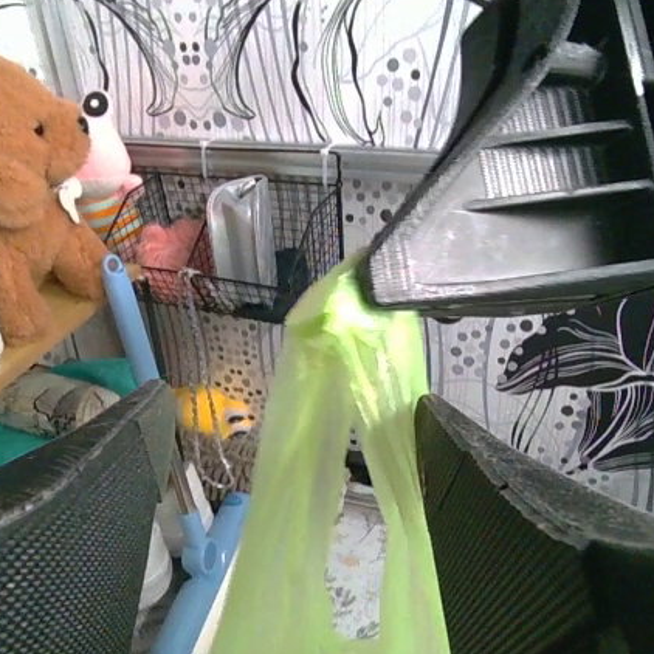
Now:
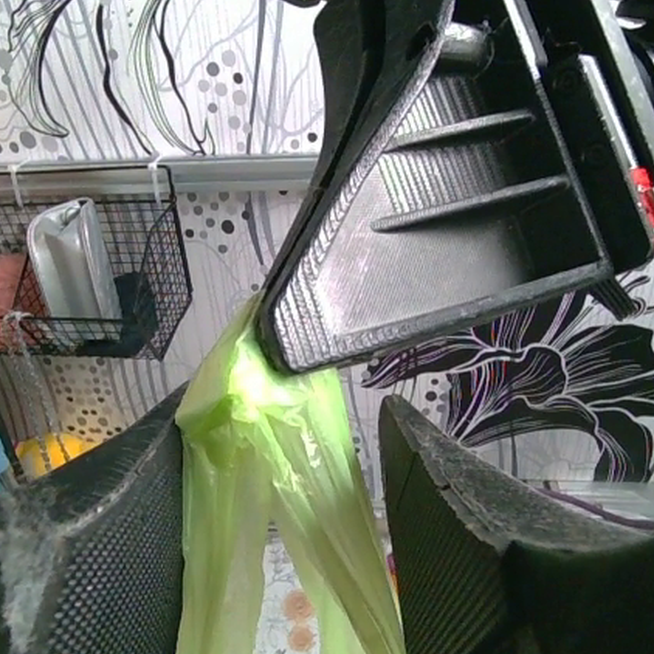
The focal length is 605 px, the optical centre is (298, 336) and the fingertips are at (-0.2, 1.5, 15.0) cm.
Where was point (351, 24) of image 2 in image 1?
[489, 38]
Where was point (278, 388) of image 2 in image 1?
[365, 315]
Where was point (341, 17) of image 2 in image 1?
[484, 32]
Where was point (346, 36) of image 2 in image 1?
[484, 48]
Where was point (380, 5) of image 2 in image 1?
[514, 23]
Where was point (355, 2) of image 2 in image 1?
[496, 20]
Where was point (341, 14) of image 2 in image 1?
[484, 29]
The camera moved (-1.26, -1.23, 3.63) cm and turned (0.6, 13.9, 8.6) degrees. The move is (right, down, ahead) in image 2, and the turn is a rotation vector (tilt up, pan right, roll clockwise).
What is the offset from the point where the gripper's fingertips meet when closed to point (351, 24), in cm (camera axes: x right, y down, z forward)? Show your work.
Match in image 1: (489, 38)
Lens distortion: small
Without the rotation = (489, 38) rotated by (-0.6, -13.9, -8.6) degrees = (293, 43)
Disparity in x = 293 - 351 = -58 px
Pixels from centre = 293 - 298 = -5 px
Depth = (focal length * move right - pixels from centre * move ahead) / disparity = (605 * (-1.26) - (-5) * 3.63) / (-58) = (-762.3 - (-18.15)) / (-58) = -744.15 / (-58) = 12.8 cm
Right of the camera = (x - centre x) * depth / focal length = (351 - 298) * 12.8 / 605 = 1.1 cm
Down from the camera = (y - centre y) * depth / focal length = (24 - 336) * 12.8 / 605 = -6.6 cm
Offset = (right, down, depth) - fingertips = (1.1, -6.6, 12.8) - (-0.2, 1.5, 15.0) = (1.3, -8.1, -2.2) cm
Between the fingers? no
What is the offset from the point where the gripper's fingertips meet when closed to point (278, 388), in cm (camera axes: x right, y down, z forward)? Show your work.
Match in image 1: (365, 315)
Lens distortion: small
Without the rotation = (365, 315) rotated by (-0.6, -13.9, -8.6) degrees = (215, 323)
Disparity in y = 323 - 388 = -65 px
Pixels from centre = 323 - 336 = -13 px
Depth = (focal length * move down - pixels from centre * move ahead) / disparity = (605 * (-1.23) - (-13) * 3.63) / (-65) = (-744.15 - (-47.19)) / (-65) = -696.96 / (-65) = 10.7 cm
Right of the camera = (x - centre x) * depth / focal length = (278 - 298) * 10.7 / 605 = -0.4 cm
Down from the camera = (y - centre y) * depth / focal length = (388 - 336) * 10.7 / 605 = 0.9 cm
Offset = (right, down, depth) - fingertips = (-0.4, 0.9, 10.7) - (-0.2, 1.5, 15.0) = (-0.2, -0.6, -4.3) cm
Between the fingers? no
